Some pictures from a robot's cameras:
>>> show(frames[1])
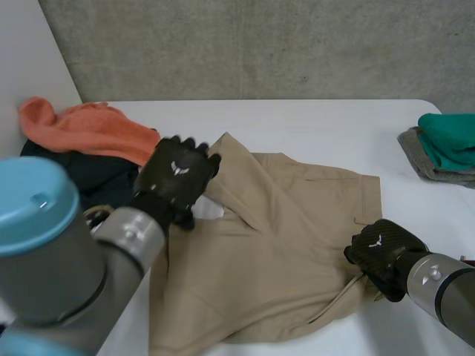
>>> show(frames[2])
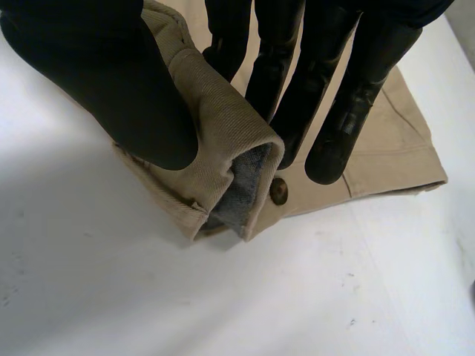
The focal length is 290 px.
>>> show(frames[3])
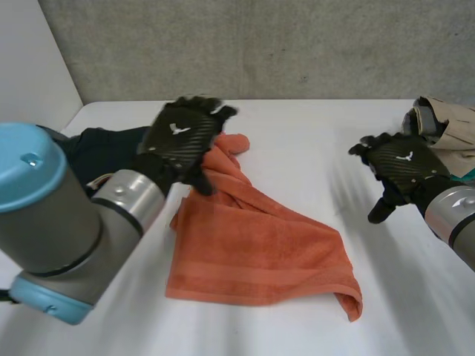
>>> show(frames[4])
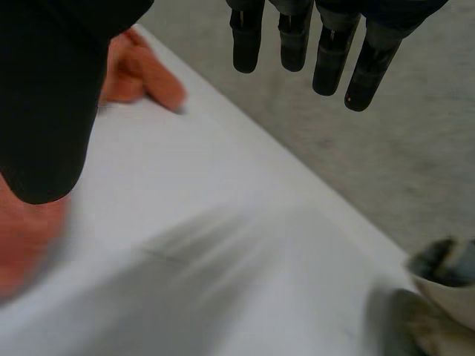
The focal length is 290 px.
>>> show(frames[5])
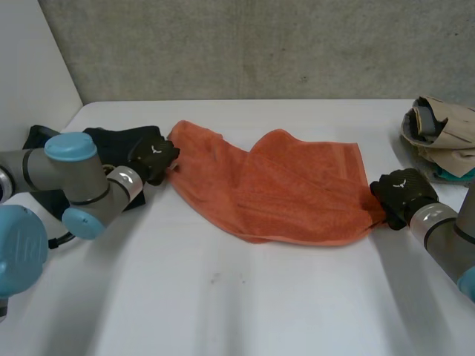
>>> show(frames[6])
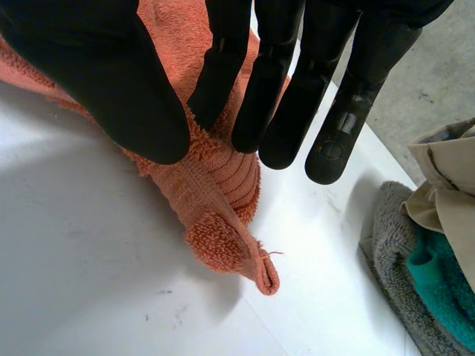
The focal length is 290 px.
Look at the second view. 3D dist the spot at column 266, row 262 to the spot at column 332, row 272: 2.4 inches
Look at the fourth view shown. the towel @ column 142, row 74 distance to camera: 16.9 inches
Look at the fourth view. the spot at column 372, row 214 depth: 25.4 inches
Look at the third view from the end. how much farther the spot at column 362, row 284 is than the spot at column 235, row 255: 4.0 inches
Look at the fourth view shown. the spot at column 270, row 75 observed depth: 27.8 inches
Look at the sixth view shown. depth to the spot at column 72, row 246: 4.5 inches
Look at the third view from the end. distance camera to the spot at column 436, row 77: 21.6 inches
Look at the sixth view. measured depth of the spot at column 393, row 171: 20.5 inches
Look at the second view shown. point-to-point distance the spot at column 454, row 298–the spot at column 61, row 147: 14.8 inches
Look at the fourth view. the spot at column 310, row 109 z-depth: 26.5 inches
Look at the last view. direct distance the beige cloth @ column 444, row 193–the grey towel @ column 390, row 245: 2.2 inches
